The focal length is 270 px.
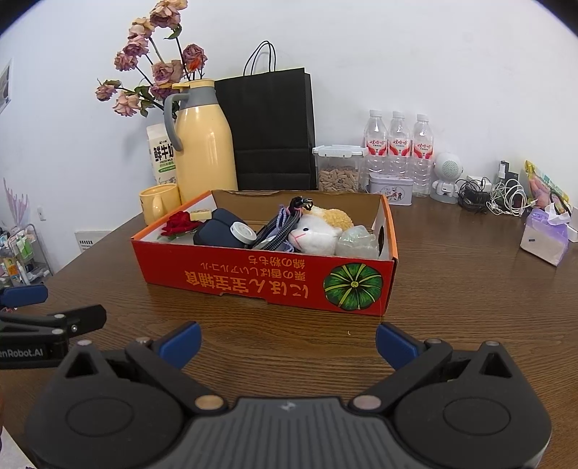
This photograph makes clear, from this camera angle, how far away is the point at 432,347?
7.9 cm

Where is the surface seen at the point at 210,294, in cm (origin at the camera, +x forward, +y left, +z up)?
(32.4, 9.8, -4.3)

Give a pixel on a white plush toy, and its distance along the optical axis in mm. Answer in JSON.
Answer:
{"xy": [316, 235], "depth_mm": 323}

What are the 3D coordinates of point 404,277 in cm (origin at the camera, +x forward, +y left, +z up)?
(33.7, -15.3, -2.2)

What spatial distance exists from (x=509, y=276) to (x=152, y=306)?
20.38 inches

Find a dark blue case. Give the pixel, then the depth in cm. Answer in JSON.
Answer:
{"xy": [217, 231], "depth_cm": 35.2}

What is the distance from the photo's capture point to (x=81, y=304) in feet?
1.023

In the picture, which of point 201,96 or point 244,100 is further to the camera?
point 244,100

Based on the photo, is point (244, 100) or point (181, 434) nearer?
point (181, 434)

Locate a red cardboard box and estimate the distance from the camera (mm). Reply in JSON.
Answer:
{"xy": [267, 285], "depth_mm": 289}

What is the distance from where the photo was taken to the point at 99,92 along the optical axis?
50.3 cm

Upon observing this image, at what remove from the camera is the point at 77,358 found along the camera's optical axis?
61 mm

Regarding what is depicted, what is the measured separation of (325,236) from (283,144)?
0.381 meters

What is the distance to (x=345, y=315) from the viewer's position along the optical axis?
282 mm

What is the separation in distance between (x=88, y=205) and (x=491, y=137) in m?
1.576

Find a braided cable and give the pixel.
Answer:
(282, 233)

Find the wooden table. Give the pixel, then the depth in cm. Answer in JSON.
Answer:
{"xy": [452, 289], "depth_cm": 30.5}

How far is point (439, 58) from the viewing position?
1.583 feet

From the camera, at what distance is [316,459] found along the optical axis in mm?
39

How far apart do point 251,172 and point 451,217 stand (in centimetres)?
50.0

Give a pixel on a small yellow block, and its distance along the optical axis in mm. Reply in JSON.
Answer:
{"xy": [199, 215], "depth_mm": 367}

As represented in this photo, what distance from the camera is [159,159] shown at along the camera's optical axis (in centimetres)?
60.9

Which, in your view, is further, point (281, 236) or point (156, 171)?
point (156, 171)
